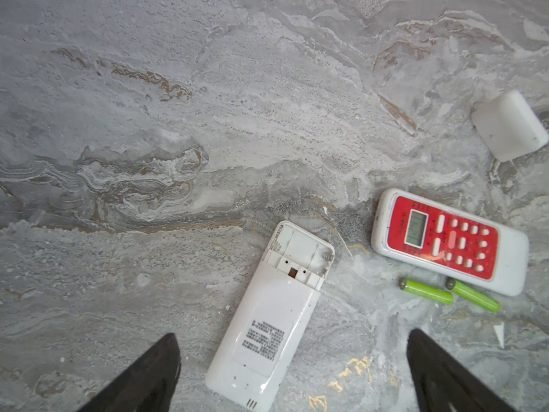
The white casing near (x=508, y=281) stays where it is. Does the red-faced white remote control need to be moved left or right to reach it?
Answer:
right
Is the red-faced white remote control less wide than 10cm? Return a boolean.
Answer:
True
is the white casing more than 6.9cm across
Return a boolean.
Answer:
False
